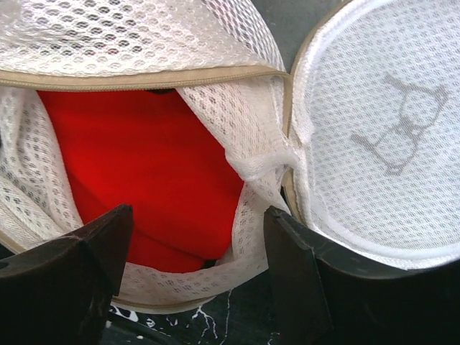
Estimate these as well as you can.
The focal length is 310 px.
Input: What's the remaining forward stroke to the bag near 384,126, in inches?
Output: 2.3 inches
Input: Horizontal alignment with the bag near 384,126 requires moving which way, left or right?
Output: right
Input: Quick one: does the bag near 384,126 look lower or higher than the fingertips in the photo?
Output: higher
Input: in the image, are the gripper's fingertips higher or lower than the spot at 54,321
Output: higher
